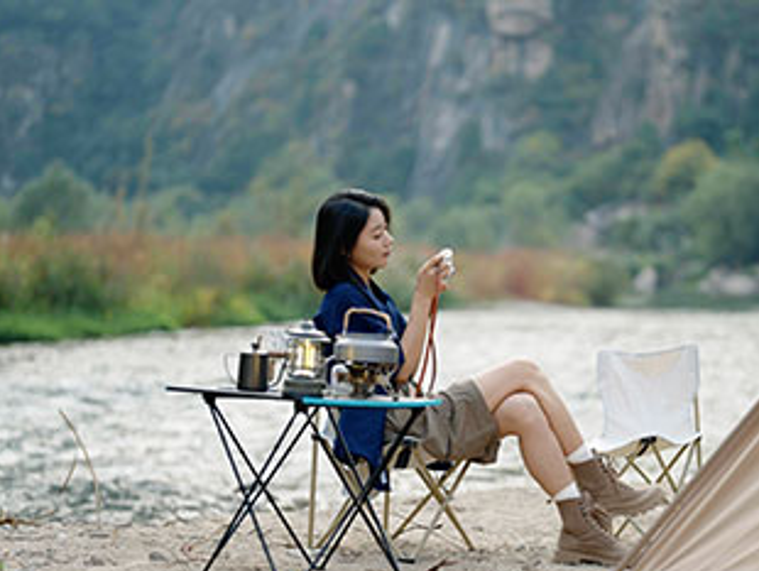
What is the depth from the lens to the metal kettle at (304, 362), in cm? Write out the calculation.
Edge pixels: (308, 321), (304, 395)
Real size across the view ≈ 19.6 cm
Apparent size = √((308 − 304)² + (395 − 321)²) = 74 px
Focal length ≈ 1220 px
Depth = focal length × real size / apparent size = 1220 × 19.6 / 74 = 323.1 cm
